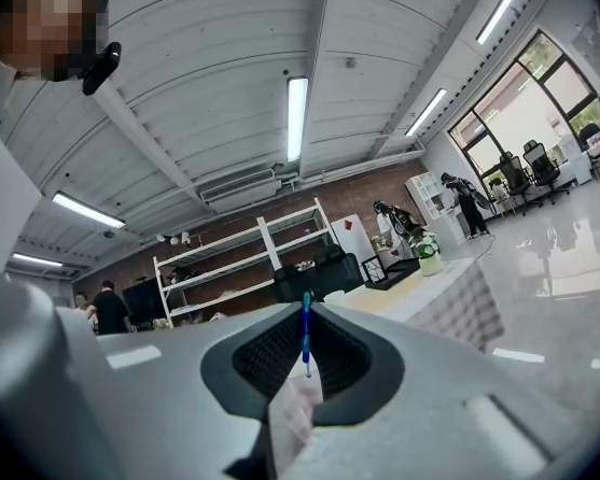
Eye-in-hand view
Q1. Point x=405, y=191 farther than point x=180, y=309 by?
(A) 1.3 metres (B) 0.4 metres (C) 0.2 metres (D) 0.7 metres
A1. (A) 1.3 metres

Q2. What's the additional depth of point x=419, y=219 compared with point x=213, y=118?
(A) 1.9 metres (B) 3.3 metres (C) 5.7 metres (D) 1.1 metres
A2. (A) 1.9 metres

Q3. Between point x=326, y=89 and point x=220, y=271, how much farther out is the latter?
(A) 0.9 metres (B) 0.4 metres
A3. (A) 0.9 metres

Q4. I'd like to know the distance between point x=213, y=118 and point x=263, y=194.
(A) 1.6 metres (B) 1.0 metres
A4. (A) 1.6 metres

Q5. need distance point x=220, y=271 to point x=419, y=219
(A) 4.3 metres (B) 2.1 metres
A5. (A) 4.3 metres

Q6. What's the distance between point x=180, y=309 and point x=326, y=89?
(A) 3.8 metres (B) 2.6 metres (C) 5.5 metres (D) 8.1 metres
A6. (A) 3.8 metres

